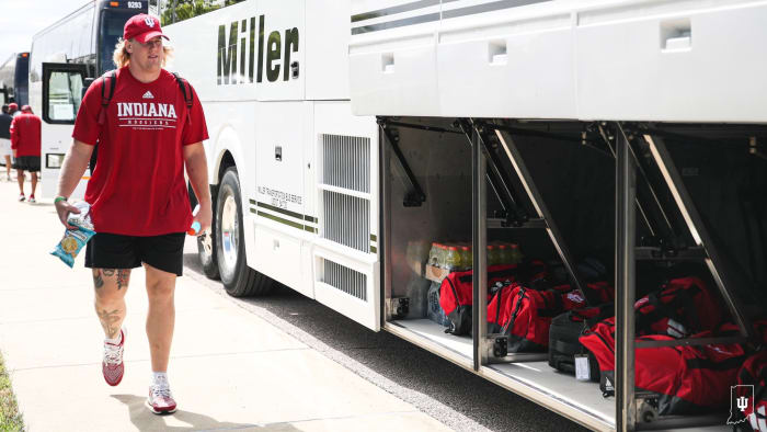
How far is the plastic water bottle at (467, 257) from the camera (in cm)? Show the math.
Opposite edges: (466, 245), (467, 269)
Actual size ≈ 13.4 cm
Size in the image = √((467 − 466)² + (269 − 245)²) = 24 px
Focal length ≈ 1050 px
Depth = focal length × actual size ÷ size in the image = 1050 × 13.4 ÷ 24 = 586.2 cm
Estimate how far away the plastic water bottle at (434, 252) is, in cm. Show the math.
Opposite edges: (433, 242), (433, 266)
Actual size ≈ 13.5 cm
Size in the image = 266 − 242 = 24 px
Depth = focal length × actual size ÷ size in the image = 1050 × 13.5 ÷ 24 = 590.6 cm
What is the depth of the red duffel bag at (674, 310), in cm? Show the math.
Opposite edges: (635, 332), (722, 308)
Actual size ≈ 38.4 cm
Size in the image = √((722 − 635)² + (332 − 308)²) = 90 px
Depth = focal length × actual size ÷ size in the image = 1050 × 38.4 ÷ 90 = 448.0 cm
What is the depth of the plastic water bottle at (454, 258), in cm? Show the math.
Opposite edges: (453, 245), (454, 270)
Actual size ≈ 13.5 cm
Size in the image = √((454 − 453)² + (270 − 245)²) = 25 px
Depth = focal length × actual size ÷ size in the image = 1050 × 13.5 ÷ 25 = 567.0 cm
